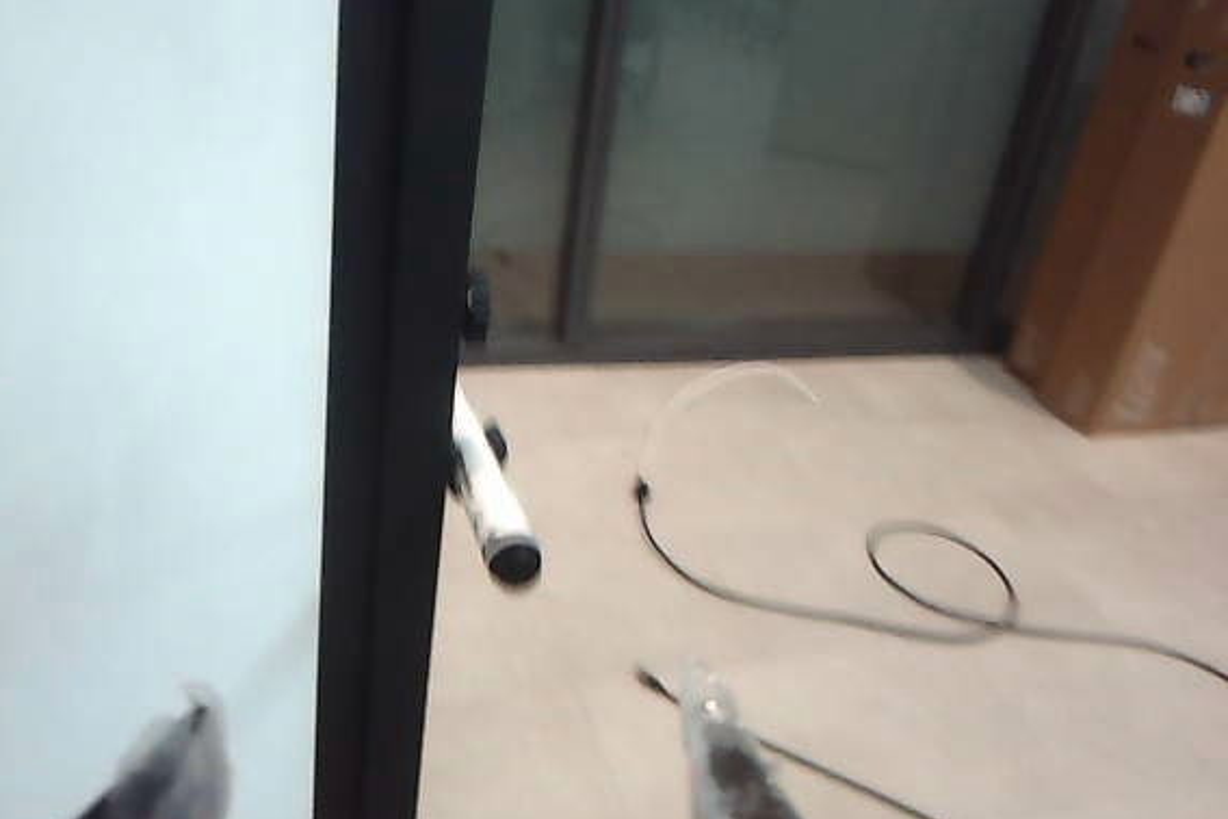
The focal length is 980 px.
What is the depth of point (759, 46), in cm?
204.6
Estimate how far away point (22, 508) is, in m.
0.283
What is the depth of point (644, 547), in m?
1.701
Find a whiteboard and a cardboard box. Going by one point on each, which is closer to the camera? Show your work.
Whiteboard: pixel (61, 256), depth ≈ 25.6 cm
Cardboard box: pixel (1142, 213), depth ≈ 215.5 cm
Comparison: 25.6 < 215.5
Answer: whiteboard
